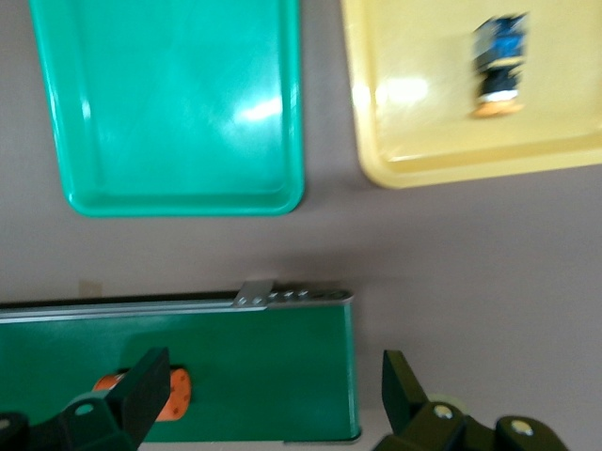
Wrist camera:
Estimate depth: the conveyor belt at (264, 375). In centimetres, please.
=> 36.1 centimetres.
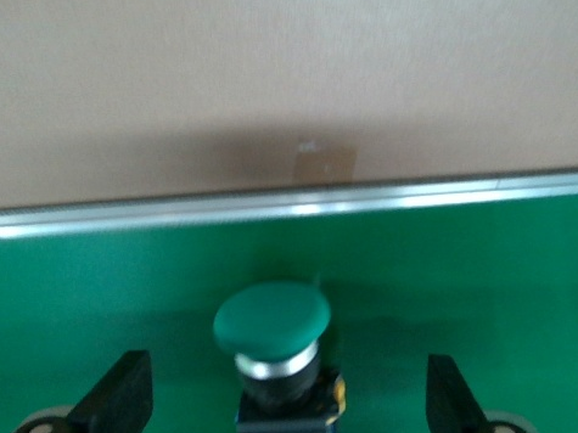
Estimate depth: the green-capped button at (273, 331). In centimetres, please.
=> 16.6 centimetres.
